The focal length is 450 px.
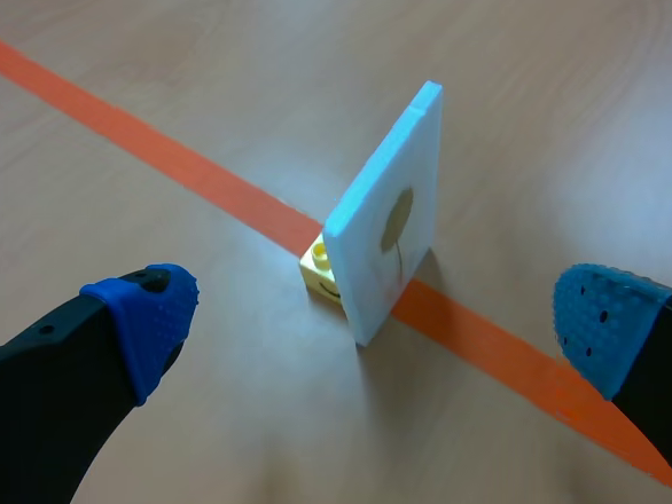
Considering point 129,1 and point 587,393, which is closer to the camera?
point 587,393

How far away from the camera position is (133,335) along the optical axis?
0.089 meters

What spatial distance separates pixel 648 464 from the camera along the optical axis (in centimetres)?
14.6

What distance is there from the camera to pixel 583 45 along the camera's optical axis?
243mm

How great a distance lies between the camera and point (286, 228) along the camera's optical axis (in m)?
0.203

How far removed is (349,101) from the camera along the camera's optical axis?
23.7 centimetres

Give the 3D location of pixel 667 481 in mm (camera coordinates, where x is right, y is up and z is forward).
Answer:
(109, -75, 143)

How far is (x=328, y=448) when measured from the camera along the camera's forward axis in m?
0.157

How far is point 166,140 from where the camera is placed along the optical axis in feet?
0.772

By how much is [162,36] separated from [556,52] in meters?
0.229

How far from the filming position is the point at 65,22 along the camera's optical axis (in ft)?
0.962

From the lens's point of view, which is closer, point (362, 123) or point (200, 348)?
point (200, 348)

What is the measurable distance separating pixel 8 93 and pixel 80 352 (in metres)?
0.263

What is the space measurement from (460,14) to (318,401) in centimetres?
23.1

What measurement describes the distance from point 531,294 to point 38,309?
0.681 feet

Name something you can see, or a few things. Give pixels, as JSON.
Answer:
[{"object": "block", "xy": [321, 268]}]

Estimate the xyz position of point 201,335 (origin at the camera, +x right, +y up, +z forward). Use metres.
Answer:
(-0.054, -0.034, 0.182)

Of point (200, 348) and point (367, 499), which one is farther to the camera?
point (200, 348)
